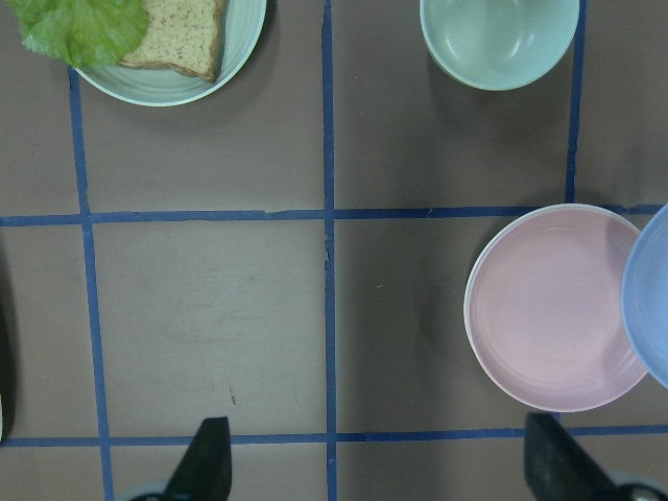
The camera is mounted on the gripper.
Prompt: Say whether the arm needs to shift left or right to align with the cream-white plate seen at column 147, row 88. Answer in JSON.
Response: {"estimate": "left"}

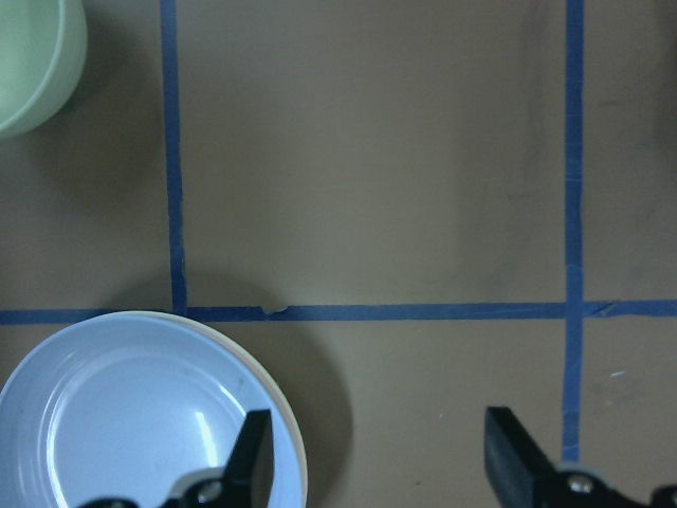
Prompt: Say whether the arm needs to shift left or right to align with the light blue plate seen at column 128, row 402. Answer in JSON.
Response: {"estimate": "left"}

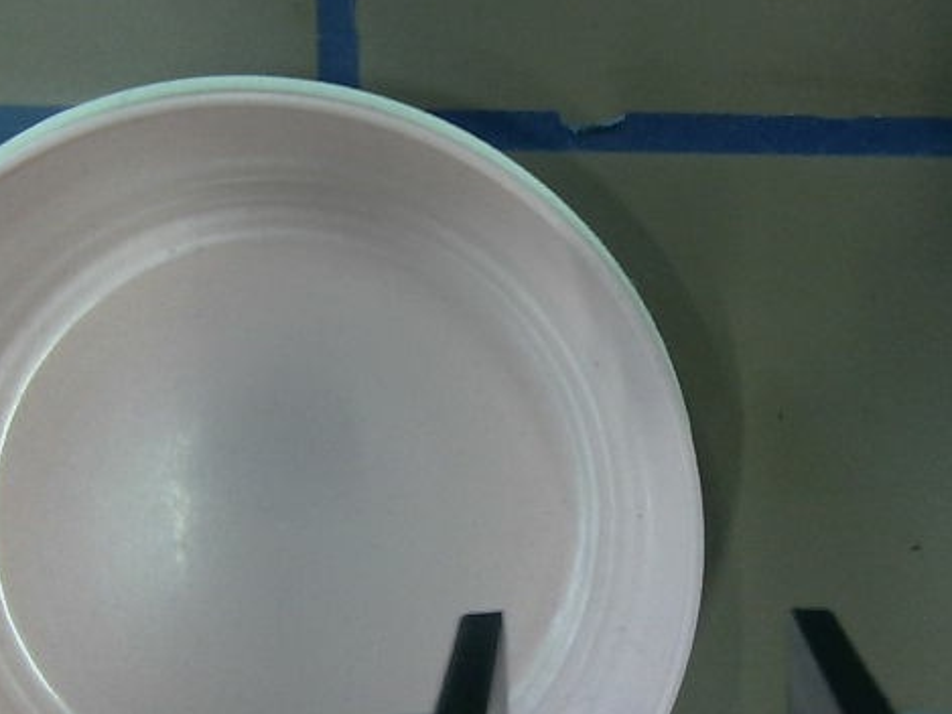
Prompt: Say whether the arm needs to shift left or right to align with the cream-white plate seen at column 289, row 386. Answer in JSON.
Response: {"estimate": "left"}

